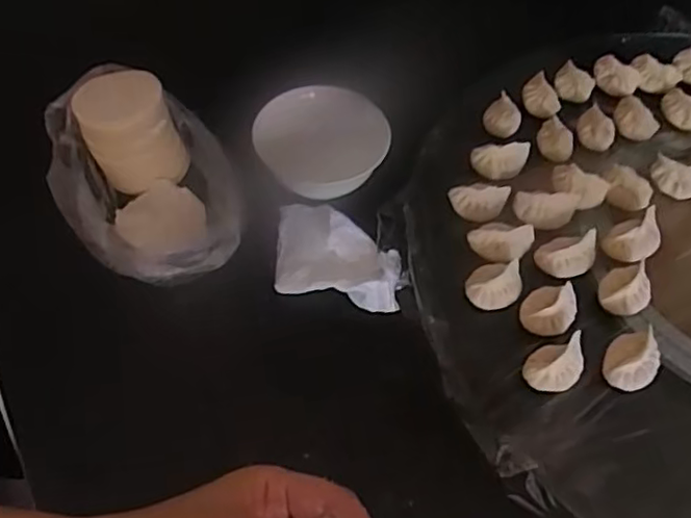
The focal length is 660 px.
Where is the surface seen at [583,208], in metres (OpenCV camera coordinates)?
(0.207, -0.044, 0.584)

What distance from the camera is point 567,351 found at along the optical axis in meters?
0.475

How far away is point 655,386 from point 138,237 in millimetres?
431

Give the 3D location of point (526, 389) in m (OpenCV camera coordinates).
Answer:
(0.131, 0.095, 0.485)

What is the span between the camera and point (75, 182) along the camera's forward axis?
585 mm

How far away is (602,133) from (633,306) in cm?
19.8

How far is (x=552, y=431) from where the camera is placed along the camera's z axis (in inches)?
18.39

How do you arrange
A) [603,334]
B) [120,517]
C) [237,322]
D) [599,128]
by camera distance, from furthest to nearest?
[599,128] > [237,322] > [603,334] > [120,517]

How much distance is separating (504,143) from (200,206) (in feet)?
0.954

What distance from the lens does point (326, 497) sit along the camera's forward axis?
0.268 meters

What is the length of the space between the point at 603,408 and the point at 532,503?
89mm

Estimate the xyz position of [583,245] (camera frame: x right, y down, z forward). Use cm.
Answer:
(19.0, -1.0, 53.6)

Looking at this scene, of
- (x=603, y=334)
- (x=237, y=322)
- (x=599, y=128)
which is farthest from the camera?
(x=599, y=128)

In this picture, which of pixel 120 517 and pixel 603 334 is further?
pixel 603 334

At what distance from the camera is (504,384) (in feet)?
1.614

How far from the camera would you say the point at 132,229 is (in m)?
0.586

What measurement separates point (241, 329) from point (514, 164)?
28.9cm

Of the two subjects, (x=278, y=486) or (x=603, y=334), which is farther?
(x=603, y=334)

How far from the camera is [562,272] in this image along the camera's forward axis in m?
0.538

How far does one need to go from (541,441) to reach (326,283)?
0.208 meters

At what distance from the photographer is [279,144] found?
2.178 feet

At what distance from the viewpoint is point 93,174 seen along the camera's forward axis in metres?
0.615
